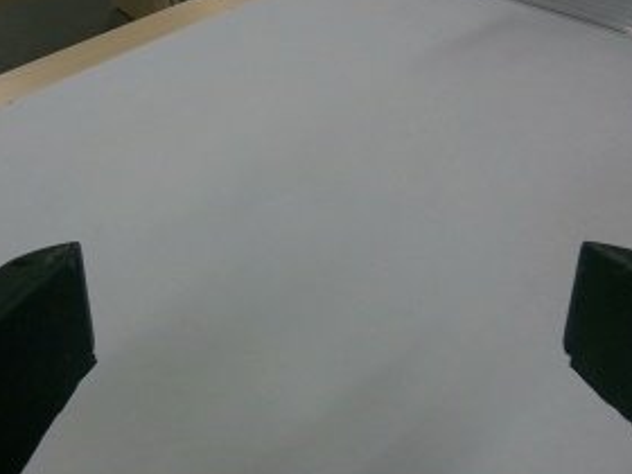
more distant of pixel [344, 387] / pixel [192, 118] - pixel [192, 118]
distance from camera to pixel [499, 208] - 257 mm
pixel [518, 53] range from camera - 361 mm
